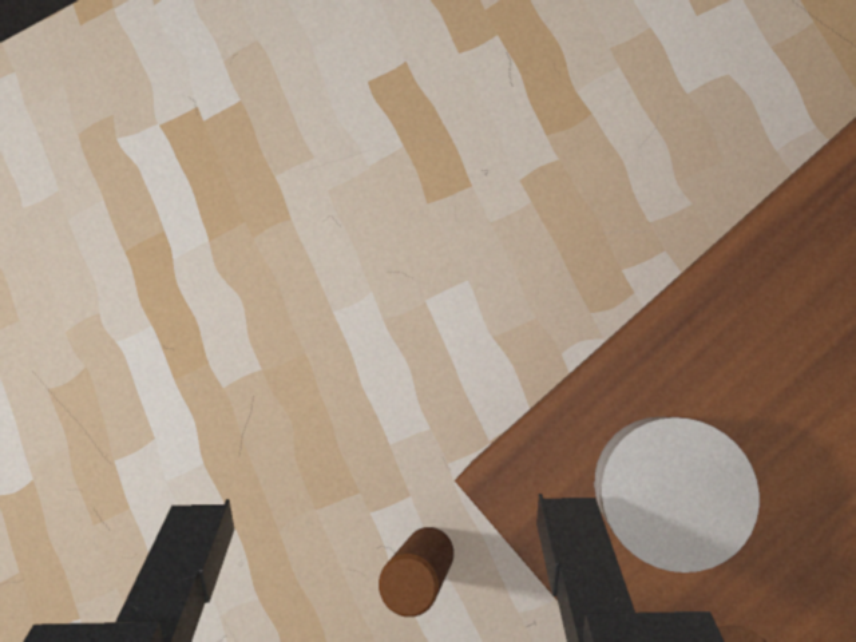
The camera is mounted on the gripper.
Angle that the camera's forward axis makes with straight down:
11 deg
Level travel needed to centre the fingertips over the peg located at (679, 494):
6.7 cm
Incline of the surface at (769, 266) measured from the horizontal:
0 deg
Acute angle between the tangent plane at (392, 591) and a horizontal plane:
0 deg
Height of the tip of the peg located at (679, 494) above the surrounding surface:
1.6 cm
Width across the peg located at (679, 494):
3.4 cm
